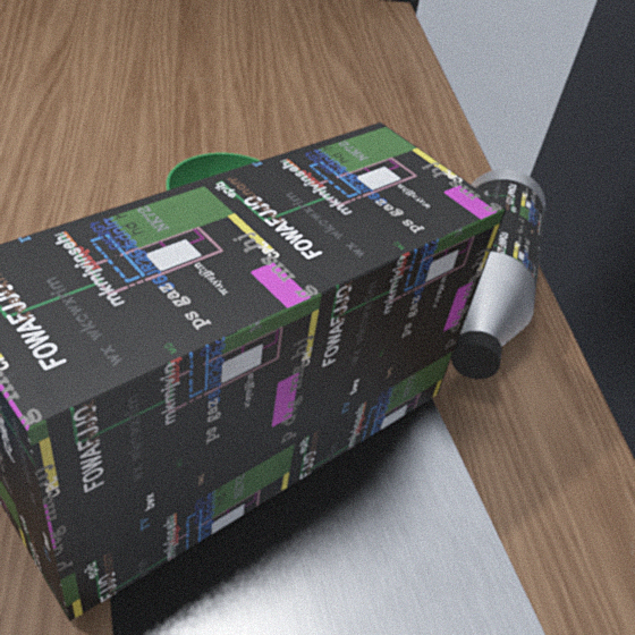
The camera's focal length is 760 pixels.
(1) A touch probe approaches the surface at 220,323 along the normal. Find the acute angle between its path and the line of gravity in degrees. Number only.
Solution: 0
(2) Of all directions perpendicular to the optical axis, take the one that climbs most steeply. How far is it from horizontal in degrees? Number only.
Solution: 47
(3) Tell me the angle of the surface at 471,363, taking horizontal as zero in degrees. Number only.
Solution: 90
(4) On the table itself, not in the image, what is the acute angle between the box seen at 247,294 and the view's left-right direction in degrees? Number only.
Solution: 39
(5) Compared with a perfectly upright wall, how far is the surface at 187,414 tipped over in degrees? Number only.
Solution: 0
